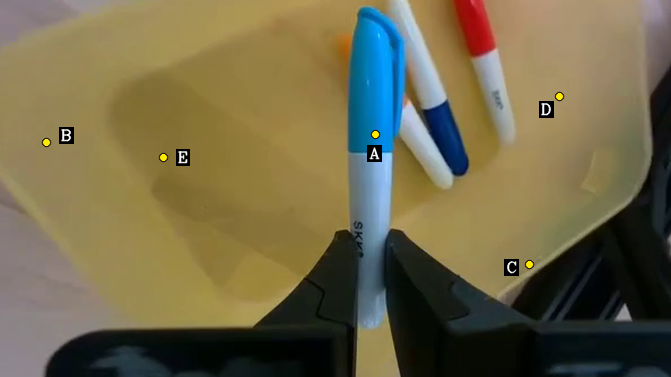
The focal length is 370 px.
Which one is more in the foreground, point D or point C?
Point C.

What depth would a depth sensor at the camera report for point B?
Roughly 131 mm.

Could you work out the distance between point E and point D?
Roughly 212 mm.

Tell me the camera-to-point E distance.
Roughly 145 mm.

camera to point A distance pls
Roughly 100 mm.

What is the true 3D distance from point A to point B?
Roughly 117 mm.

